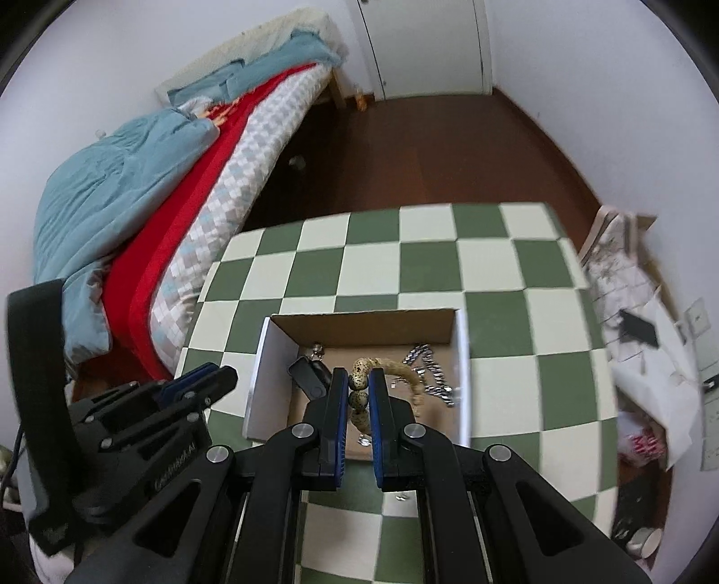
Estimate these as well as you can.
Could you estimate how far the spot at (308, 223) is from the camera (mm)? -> 412 millimeters.
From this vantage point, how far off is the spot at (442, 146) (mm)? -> 1179 millimeters.
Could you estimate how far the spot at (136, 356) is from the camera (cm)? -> 41.1 centimeters.
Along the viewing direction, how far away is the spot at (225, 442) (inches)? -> 10.6 inches.
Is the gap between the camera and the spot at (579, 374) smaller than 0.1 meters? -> No.
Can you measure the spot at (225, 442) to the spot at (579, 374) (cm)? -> 39.9 centimeters.
